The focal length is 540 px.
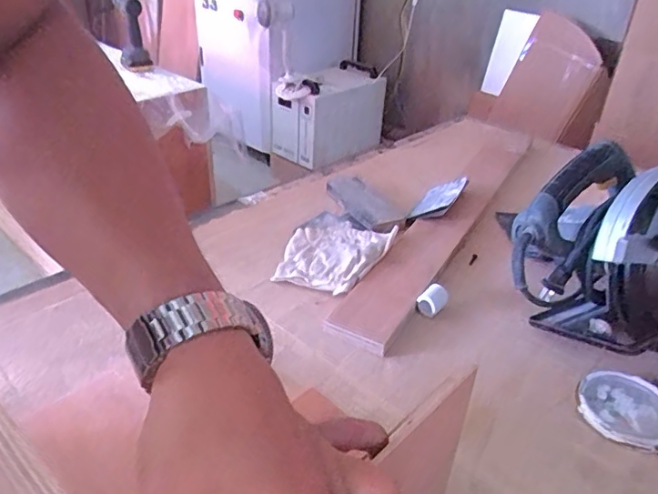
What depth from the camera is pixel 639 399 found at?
530 mm

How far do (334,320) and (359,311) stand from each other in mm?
32

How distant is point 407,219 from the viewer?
32.56 inches

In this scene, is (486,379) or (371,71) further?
(371,71)

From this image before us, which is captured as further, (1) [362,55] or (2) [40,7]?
(1) [362,55]

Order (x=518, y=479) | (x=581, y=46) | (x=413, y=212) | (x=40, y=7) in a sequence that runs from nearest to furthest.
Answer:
(x=518, y=479)
(x=40, y=7)
(x=413, y=212)
(x=581, y=46)

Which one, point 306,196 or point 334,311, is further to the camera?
point 306,196

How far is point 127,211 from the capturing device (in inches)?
11.22

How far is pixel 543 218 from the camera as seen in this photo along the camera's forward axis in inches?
23.74

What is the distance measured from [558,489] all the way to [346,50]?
2162mm

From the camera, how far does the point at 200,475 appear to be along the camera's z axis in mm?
215

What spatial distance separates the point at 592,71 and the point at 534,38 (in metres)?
0.286

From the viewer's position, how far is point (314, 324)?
625 mm

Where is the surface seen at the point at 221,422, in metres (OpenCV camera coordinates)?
(-0.045, 0.074, 0.227)

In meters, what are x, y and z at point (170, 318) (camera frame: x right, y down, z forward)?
(-0.070, 0.032, 0.240)

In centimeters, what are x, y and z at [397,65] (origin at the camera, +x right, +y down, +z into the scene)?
(27.8, -73.8, 220.9)

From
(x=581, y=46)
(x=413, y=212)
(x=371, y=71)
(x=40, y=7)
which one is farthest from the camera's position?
(x=371, y=71)

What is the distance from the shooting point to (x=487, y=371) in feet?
1.890

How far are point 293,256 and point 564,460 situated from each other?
413 mm

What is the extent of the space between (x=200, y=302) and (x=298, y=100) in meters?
1.885

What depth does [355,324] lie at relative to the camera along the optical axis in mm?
612

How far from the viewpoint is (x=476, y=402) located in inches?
21.30

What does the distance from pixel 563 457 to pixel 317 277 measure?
34.7 cm
